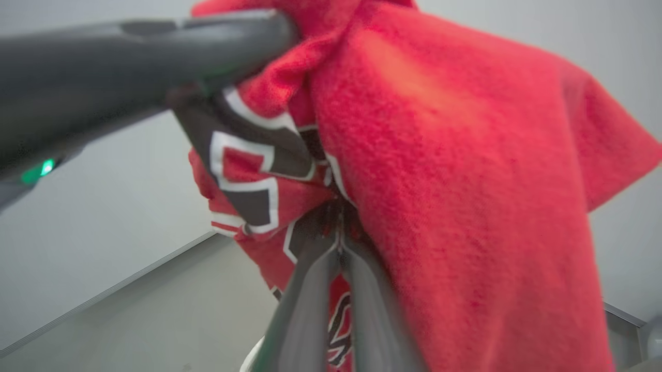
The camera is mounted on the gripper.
The point at (126, 269) is how far from the camera?
53.7 cm
Taking 5.3 cm as the threshold, is the lettering near (256, 206) beyond it from the camera? (Y/N)
Y
Estimate how far the lettering near (256, 206) lies from the point at (126, 269) in the physical scene.
64.7 cm
Between the point at (374, 23) and the point at (69, 245), what's closest to the camera?
the point at (374, 23)
The point at (141, 341) is how far from the camera?
51.5 cm
What distance is the point at (177, 157) from the camera at?
52.6 cm
Estimate depth: the point at (582, 34).
39.0 cm
